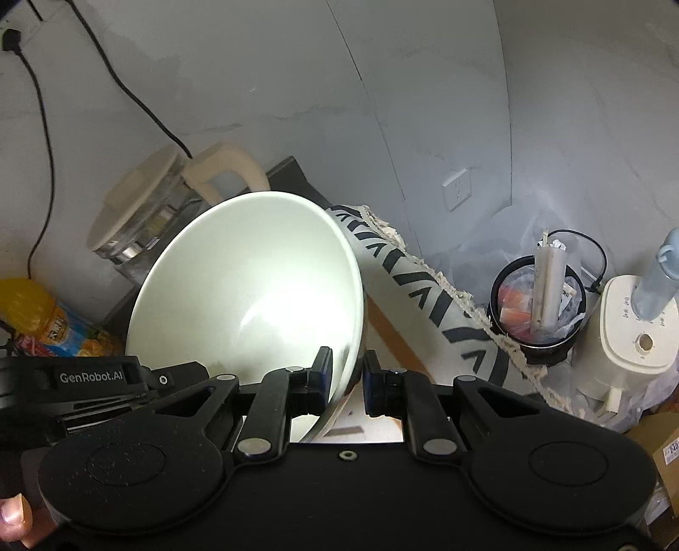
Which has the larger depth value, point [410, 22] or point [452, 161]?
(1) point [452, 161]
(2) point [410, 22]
(1) point [452, 161]
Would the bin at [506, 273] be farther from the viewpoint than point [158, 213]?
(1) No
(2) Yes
(2) Yes
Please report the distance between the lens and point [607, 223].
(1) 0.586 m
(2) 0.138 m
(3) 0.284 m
(1) 0.586 m
